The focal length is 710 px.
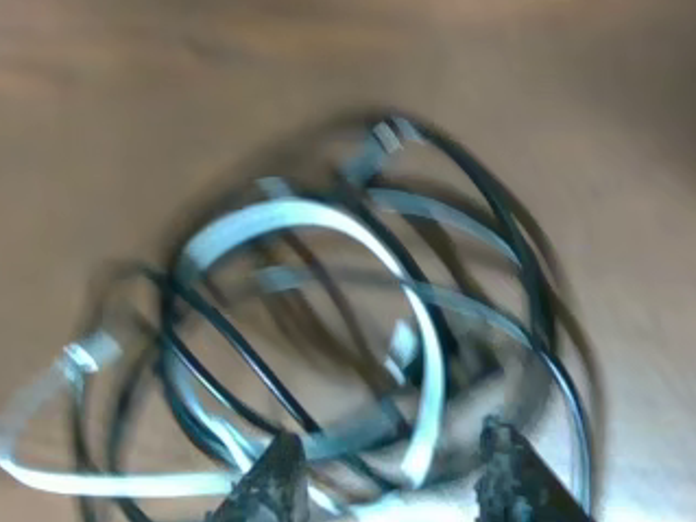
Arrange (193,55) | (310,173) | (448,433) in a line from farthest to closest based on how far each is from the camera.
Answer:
(193,55), (310,173), (448,433)

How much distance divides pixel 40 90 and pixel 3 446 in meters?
0.168

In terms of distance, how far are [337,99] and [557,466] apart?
154mm

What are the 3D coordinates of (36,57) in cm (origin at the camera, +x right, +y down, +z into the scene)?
(-15.0, -9.8, 34.3)

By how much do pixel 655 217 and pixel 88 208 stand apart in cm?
23.8

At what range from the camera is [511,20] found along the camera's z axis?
9.59 inches

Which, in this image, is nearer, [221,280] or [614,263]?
[614,263]

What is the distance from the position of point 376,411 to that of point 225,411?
2.57 inches

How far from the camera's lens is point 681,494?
0.697 feet

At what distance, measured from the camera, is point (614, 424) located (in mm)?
222

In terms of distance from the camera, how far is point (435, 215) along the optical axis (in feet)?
0.826

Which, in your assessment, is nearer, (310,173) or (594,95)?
(594,95)

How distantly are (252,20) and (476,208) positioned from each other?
12.5 cm

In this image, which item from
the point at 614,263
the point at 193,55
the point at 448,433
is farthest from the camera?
the point at 193,55

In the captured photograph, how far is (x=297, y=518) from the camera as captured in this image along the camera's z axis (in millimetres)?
87

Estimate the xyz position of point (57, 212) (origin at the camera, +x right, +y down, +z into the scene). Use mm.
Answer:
(-133, -22, 331)

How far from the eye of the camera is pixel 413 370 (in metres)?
0.252

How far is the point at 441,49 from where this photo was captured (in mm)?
254

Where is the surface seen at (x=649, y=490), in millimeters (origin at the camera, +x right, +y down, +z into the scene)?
(94, 71, 216)

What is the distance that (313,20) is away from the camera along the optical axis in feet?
0.912

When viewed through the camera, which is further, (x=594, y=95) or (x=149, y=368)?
(x=149, y=368)

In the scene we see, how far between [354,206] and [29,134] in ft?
0.581

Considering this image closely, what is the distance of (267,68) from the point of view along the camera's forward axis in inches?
11.25
